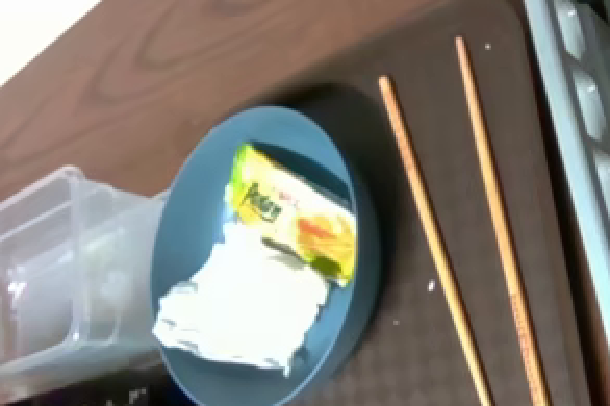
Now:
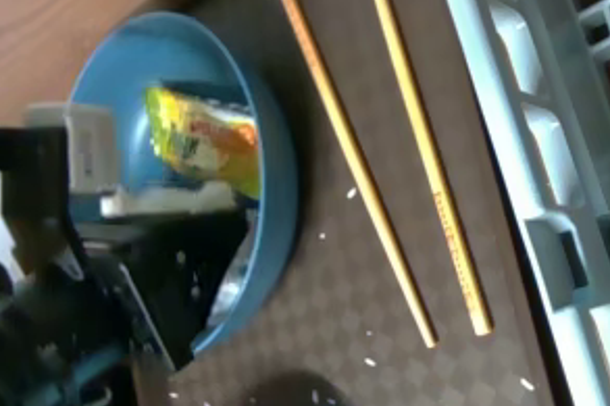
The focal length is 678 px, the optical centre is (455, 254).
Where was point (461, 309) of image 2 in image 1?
[525, 402]
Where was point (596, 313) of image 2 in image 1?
out of view
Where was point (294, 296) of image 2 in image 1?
[365, 372]
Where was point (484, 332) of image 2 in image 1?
out of view
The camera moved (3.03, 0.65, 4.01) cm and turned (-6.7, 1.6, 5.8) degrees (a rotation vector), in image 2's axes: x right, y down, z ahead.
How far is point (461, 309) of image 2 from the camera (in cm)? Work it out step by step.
In image 1: (525, 402)
Lens distortion: small
Without the rotation = (525, 402) rotated by (6.7, -1.6, -5.8) degrees = (515, 314)
Parallax in x = 515 - 461 = 54 px
Pixels from centre = 515 - 455 = 60 px
Depth = (focal length * move right - pixels from centre * move ahead) / parallax = (678 * 3.03 - 60 * 4.01) / 54 = (2054.34 - 240.6) / 54 = 1813.74 / 54 = 33.6 cm
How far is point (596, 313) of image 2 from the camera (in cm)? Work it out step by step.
In image 1: out of view, so can't triangulate
Estimated depth ≈ 21.1 cm
